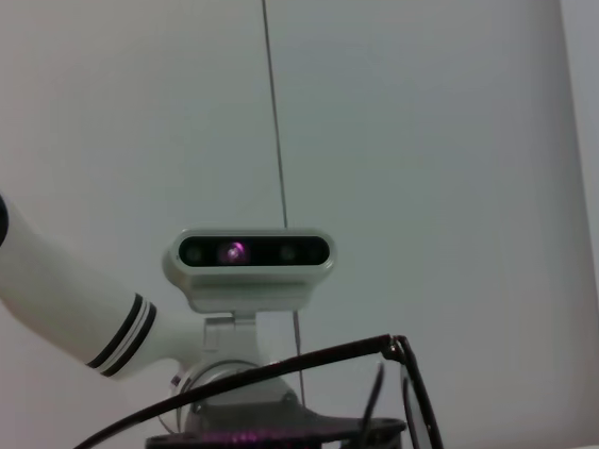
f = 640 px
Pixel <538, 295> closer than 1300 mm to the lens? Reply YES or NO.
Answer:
YES
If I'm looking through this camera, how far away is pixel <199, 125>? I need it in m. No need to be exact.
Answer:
about 0.75 m
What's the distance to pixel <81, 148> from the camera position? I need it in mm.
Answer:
about 731 mm
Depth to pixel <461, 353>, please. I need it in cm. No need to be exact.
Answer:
about 82 cm
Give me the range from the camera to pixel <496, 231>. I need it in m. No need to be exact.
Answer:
about 0.82 m
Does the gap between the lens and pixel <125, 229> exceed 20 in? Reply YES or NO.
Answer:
YES
